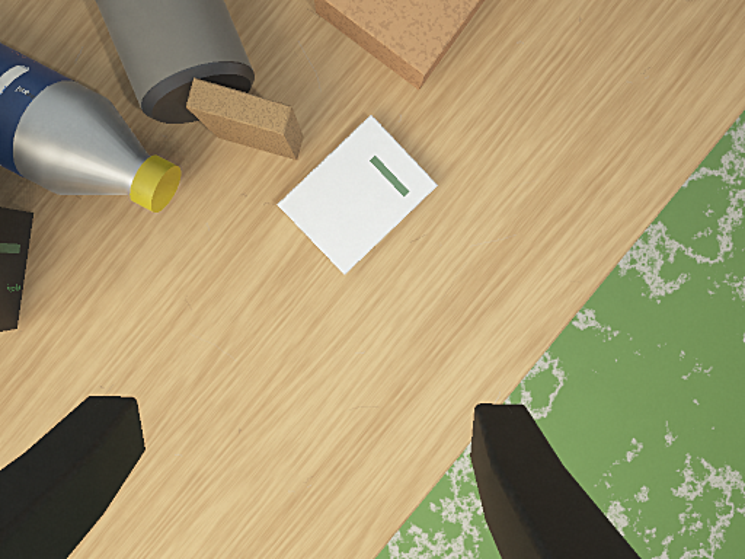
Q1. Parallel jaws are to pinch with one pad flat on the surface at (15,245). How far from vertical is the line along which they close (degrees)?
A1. 90 degrees

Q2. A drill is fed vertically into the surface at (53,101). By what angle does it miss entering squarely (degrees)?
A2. 29 degrees

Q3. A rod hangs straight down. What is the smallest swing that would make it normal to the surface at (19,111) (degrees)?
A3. 4 degrees

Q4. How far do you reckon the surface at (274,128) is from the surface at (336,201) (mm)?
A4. 69 millimeters

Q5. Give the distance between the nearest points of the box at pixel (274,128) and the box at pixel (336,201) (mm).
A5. 13 millimeters

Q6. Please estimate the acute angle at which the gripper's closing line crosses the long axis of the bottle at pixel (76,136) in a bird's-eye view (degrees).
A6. 26 degrees

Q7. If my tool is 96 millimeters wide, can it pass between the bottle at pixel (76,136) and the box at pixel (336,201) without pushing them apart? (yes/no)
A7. no

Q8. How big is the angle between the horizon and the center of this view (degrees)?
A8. 88 degrees

